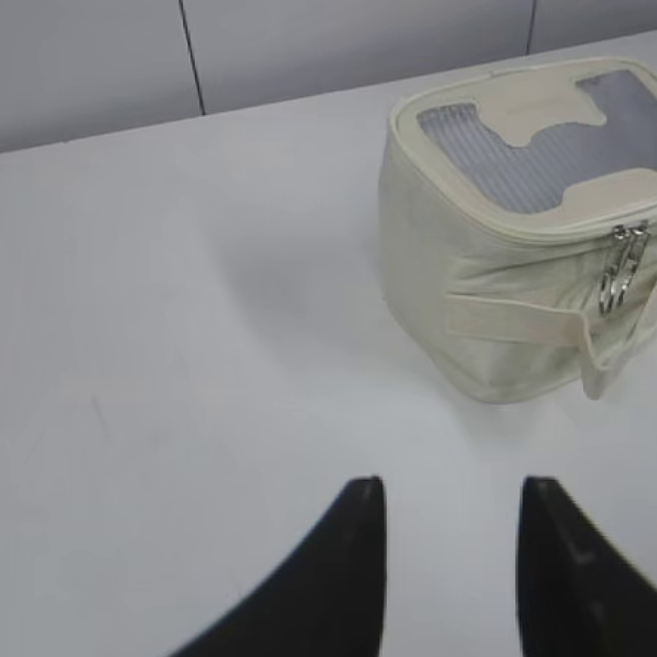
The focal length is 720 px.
how far in front of the tool tip is the bag seen at (547,238), along the approach
Measure in m. Leave out the unit. Answer: 0.256
State whether the bag seen at (547,238) appears left or right of the gripper. Answer: right
